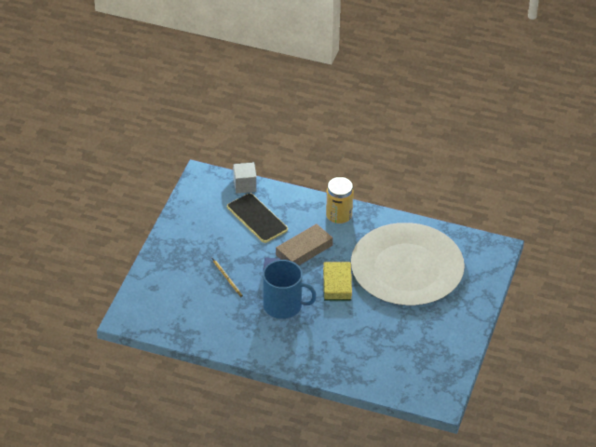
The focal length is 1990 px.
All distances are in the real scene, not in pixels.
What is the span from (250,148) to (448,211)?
2.067 feet

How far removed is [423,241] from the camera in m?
4.735

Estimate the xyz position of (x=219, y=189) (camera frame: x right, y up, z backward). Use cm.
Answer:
(-19.2, 8.3, -486.3)

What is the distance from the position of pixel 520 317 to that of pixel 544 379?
0.747 feet

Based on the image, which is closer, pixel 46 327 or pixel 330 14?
pixel 46 327

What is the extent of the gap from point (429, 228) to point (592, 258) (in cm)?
101.1

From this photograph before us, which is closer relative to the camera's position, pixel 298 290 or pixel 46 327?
pixel 298 290

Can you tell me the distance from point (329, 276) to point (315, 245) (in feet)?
0.345

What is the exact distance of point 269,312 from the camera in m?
4.568

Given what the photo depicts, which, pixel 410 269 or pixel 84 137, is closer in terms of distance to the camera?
pixel 410 269

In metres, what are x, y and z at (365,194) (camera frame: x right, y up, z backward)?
(0.197, 0.085, -5.788)

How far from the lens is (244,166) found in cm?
484.7

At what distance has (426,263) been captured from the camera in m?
4.692

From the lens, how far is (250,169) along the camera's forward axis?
4.841 m

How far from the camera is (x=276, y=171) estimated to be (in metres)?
5.850

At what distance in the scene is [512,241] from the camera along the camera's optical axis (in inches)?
187.01

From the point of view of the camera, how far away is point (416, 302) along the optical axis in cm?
458.7
